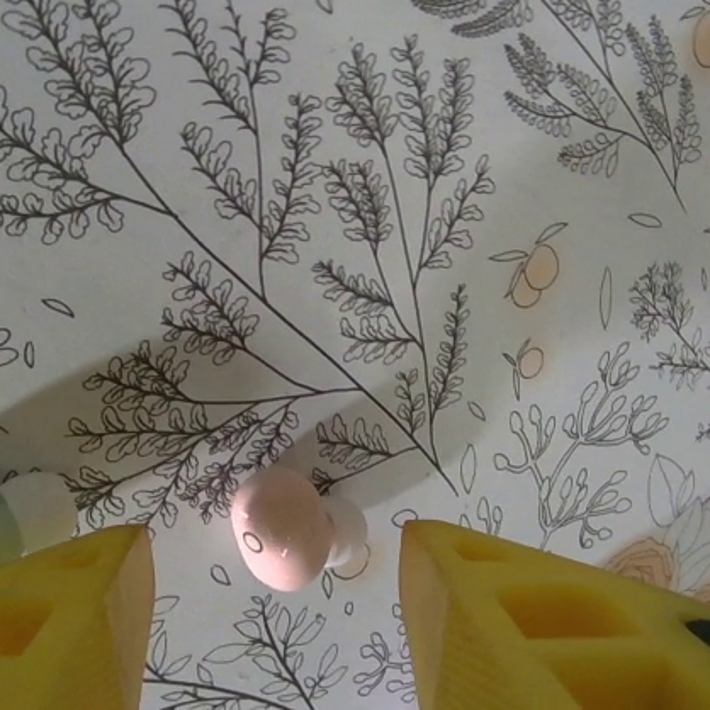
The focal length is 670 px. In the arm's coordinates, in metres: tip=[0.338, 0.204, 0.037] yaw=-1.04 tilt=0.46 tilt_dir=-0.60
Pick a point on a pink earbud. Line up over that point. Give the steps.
Pink earbud: at (296, 532)
Spot straight below the gripper: (220, 479)
Gap right in the image ≈ 0.010 m
Gap up in the image ≈ -0.007 m
Image right, in the arm's axes = (cos(yaw), sin(yaw)) = (cos(-1.04), sin(-1.04)) = (0.506, -0.862)
Image up, in the arm's axes = (-sin(yaw), cos(yaw)) = (0.862, 0.506)
Move = gap right * image right + gap up * image up = 0.010 * (0.506, -0.862) + (-0.007) * (0.862, 0.506) = (-0.001, -0.012) m
Target = tip + move = (0.338, 0.204) + (-0.001, -0.012) = (0.337, 0.192) m
Length of the move = sqrt((-0.001)^2 + (-0.012)^2) = 0.012 m
Lined up already (within 0.02 m)? 0.012 < 0.02, so yes
